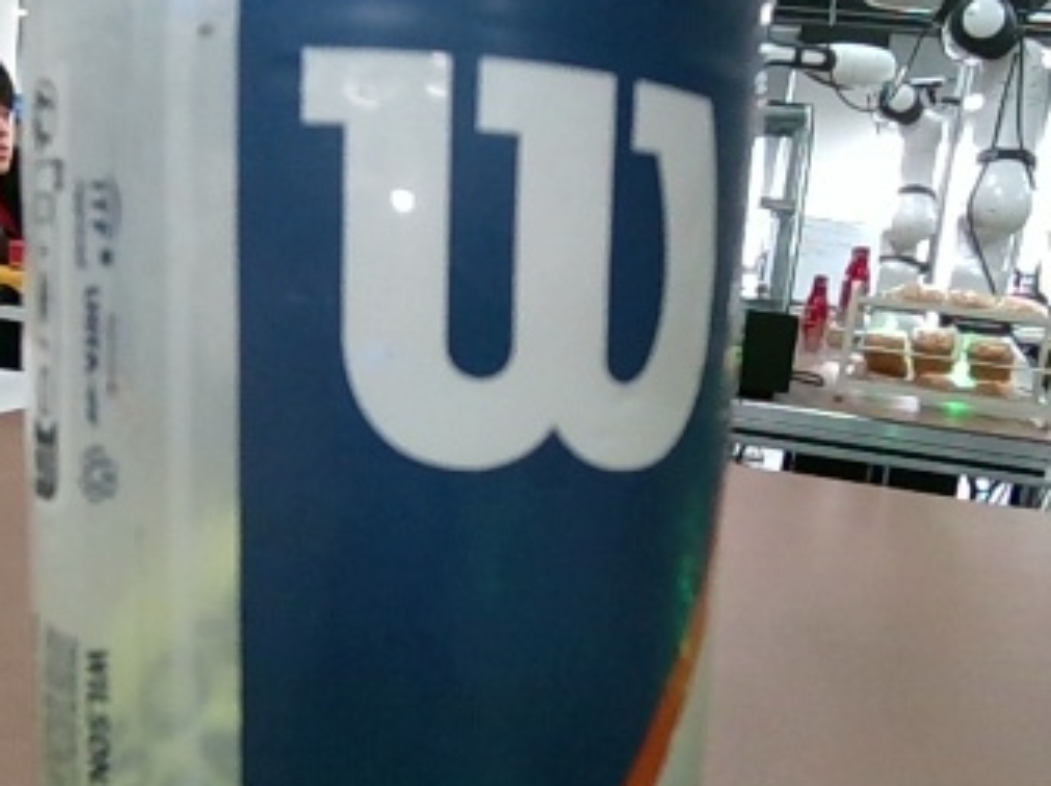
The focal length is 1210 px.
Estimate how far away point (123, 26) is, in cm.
8.1
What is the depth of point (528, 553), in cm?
8.5
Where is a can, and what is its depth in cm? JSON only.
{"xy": [400, 522], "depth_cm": 8.3}
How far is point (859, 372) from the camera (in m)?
2.032
